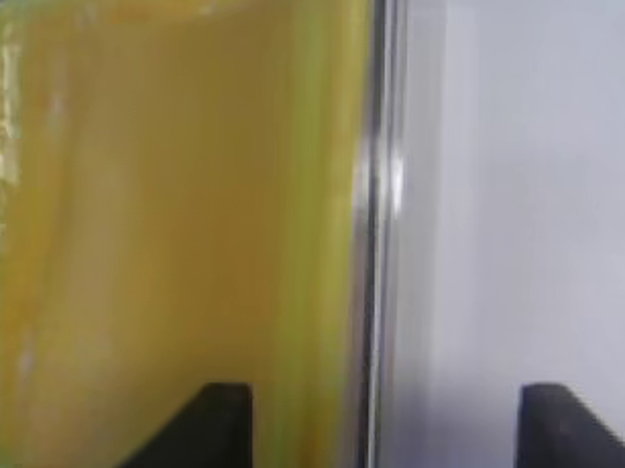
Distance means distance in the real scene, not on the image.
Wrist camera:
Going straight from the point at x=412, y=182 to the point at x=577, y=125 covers 3.4 centimetres.
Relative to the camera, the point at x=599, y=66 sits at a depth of 18.9 centimetres.
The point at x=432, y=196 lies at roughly 19.7 centimetres from the camera.
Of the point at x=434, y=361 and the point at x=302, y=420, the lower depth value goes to the point at x=302, y=420.
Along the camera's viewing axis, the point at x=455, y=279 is 19.5 centimetres out.
